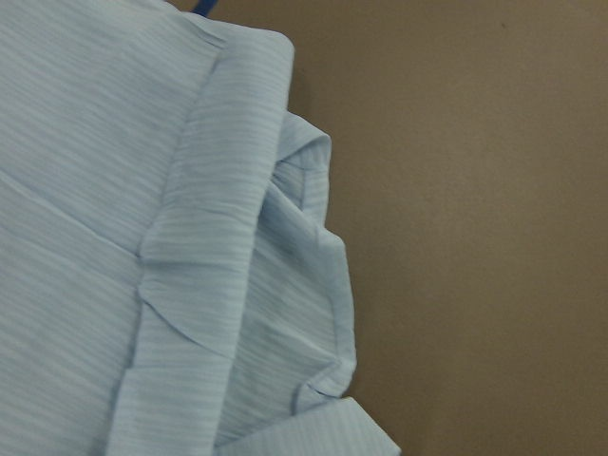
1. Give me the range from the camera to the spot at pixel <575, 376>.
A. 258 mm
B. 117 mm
A. 258 mm
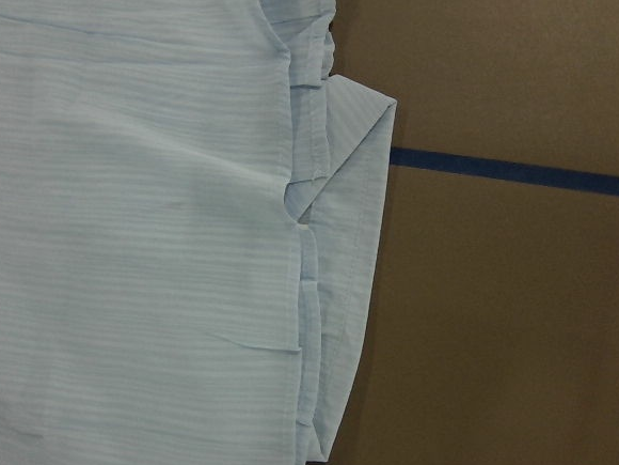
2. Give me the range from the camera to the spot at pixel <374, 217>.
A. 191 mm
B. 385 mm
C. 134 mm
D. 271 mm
D. 271 mm
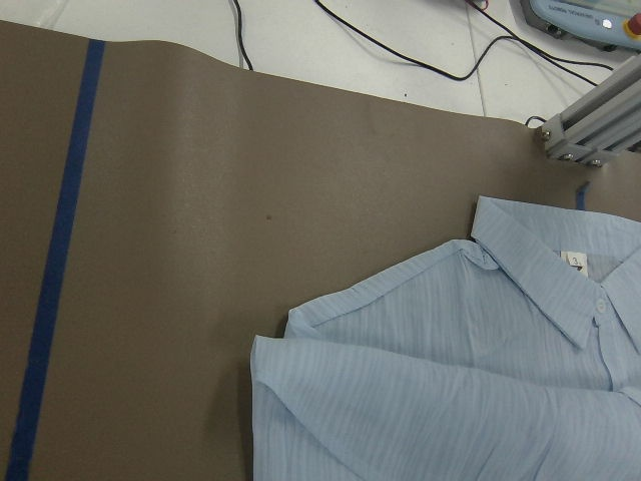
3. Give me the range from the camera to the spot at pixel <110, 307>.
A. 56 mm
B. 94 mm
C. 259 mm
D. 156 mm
C. 259 mm
